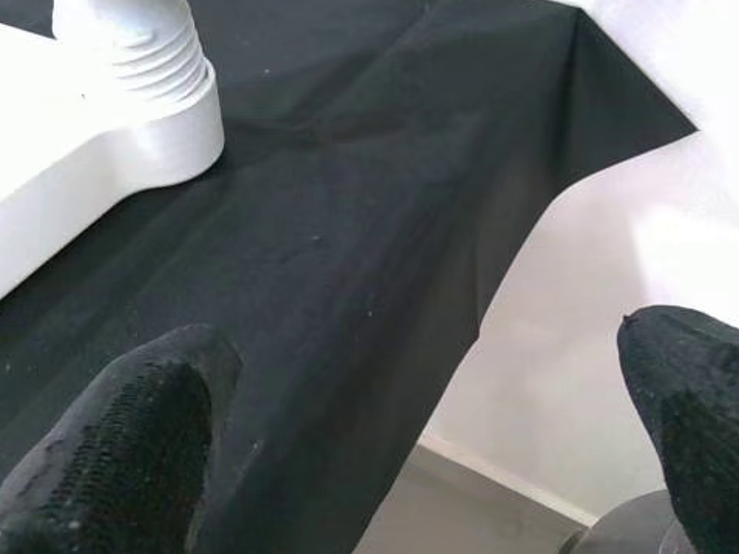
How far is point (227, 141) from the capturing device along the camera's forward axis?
33.8 centimetres

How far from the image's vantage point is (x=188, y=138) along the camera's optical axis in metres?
0.299

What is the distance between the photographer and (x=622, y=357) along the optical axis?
101 mm

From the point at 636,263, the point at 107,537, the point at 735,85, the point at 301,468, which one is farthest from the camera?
the point at 636,263

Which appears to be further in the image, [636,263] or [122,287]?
[636,263]

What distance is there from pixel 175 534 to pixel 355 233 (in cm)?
22.4

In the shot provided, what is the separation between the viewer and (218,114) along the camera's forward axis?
1.020 ft

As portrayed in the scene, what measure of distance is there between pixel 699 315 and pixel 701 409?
0.065 ft

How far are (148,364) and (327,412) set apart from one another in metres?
0.167

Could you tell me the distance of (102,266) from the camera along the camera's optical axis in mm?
273

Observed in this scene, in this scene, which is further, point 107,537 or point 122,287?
point 122,287

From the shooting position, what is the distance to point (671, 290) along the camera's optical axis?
53.9cm

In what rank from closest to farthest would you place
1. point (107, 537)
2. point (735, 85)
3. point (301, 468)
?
point (107, 537)
point (301, 468)
point (735, 85)

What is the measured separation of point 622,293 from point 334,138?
1.141ft

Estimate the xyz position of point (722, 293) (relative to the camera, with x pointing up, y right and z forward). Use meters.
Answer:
(-0.015, 0.301, 0.520)

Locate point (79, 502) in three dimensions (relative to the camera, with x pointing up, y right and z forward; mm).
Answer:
(-22, -28, 62)

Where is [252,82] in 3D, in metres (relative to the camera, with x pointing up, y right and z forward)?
(0.119, -0.071, 0.383)

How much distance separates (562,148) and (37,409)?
374 millimetres

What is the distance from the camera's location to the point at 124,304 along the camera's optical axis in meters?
0.260

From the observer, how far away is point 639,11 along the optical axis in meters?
0.405

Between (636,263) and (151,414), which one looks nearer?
(151,414)

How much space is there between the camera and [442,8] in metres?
0.456

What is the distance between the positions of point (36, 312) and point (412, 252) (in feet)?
0.529
